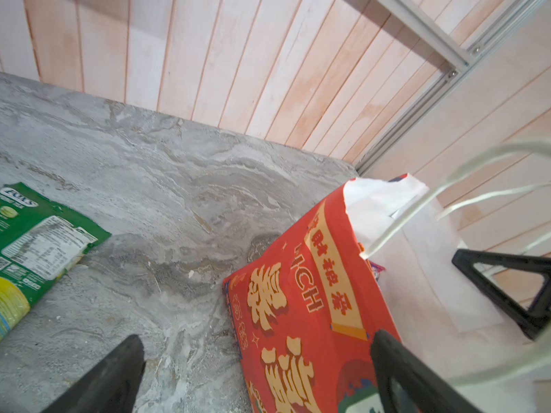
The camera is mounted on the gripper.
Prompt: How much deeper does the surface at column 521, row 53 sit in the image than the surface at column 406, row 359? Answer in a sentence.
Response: Behind the surface at column 406, row 359, at a greater camera distance, sits the surface at column 521, row 53, by 0.523 m.

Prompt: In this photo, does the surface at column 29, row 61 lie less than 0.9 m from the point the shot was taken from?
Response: yes

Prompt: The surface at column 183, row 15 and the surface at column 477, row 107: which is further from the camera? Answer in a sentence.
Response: As for the surface at column 183, row 15 and the surface at column 477, row 107, the farther away is the surface at column 477, row 107.

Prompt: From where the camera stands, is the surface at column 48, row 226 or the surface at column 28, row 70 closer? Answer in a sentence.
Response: Between the surface at column 48, row 226 and the surface at column 28, row 70, the one closer to the camera is the surface at column 48, row 226.

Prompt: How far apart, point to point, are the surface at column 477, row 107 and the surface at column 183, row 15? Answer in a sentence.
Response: The vector from the surface at column 477, row 107 to the surface at column 183, row 15 has a length of 0.736 m.

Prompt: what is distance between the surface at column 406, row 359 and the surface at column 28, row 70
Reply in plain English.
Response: Straight-line distance, the surface at column 406, row 359 to the surface at column 28, row 70: 0.641 m.

